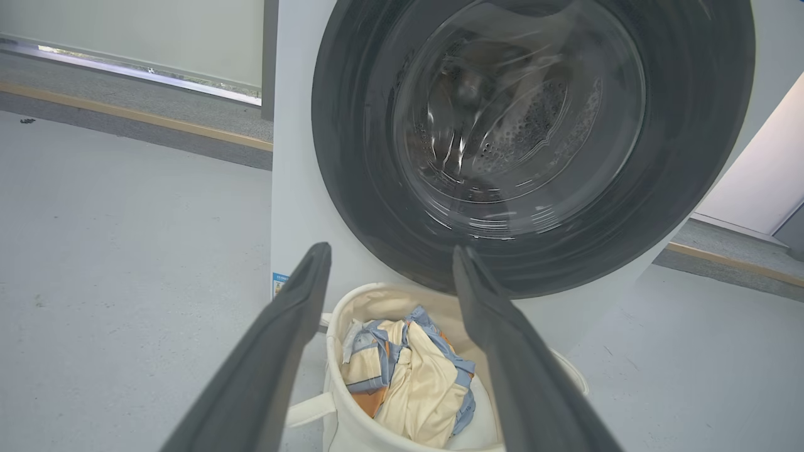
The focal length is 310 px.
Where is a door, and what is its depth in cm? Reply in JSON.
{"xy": [352, 157], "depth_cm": 39.8}
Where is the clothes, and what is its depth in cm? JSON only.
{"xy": [402, 376], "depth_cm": 42.5}
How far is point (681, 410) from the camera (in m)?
0.685
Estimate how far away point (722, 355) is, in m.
0.875
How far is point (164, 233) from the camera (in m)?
0.796
